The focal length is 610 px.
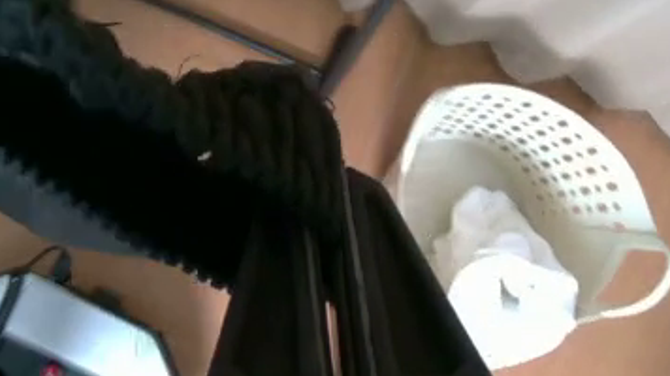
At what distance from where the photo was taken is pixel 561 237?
122.1cm

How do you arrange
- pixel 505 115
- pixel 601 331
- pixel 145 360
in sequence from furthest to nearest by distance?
pixel 601 331, pixel 505 115, pixel 145 360

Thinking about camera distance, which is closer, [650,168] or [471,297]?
[471,297]

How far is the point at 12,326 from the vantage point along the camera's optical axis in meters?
0.922

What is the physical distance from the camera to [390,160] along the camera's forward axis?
4.410 feet

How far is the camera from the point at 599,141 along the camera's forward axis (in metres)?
1.091

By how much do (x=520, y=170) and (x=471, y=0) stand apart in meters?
0.368

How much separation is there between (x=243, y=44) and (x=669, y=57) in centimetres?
79.6

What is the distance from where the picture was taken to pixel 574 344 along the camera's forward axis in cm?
139.4

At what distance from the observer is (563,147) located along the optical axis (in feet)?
3.808

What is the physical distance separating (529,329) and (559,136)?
36.0 cm

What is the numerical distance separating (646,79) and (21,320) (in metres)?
1.209

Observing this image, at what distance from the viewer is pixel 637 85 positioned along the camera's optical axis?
1.284 m

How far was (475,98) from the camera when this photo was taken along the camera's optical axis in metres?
1.064

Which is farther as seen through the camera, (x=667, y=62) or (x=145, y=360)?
(x=667, y=62)

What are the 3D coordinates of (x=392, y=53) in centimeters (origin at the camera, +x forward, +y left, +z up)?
(138.0, -12.1, 29.4)

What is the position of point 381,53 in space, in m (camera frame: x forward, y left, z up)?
(1.374, -0.096, 0.293)

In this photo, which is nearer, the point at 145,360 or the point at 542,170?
the point at 145,360

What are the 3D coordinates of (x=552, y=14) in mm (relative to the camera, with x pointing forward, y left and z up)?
(1156, -384, 311)

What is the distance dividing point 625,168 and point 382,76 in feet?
1.714

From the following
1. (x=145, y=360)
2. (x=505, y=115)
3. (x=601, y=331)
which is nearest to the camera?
(x=145, y=360)

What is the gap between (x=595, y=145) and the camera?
1.107 metres

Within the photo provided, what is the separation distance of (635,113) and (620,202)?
44.1 cm
